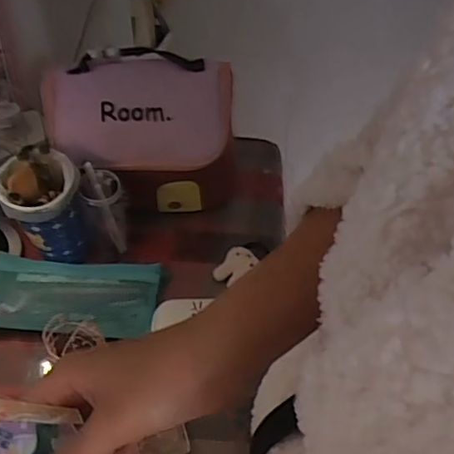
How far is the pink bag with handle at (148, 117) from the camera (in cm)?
67.2
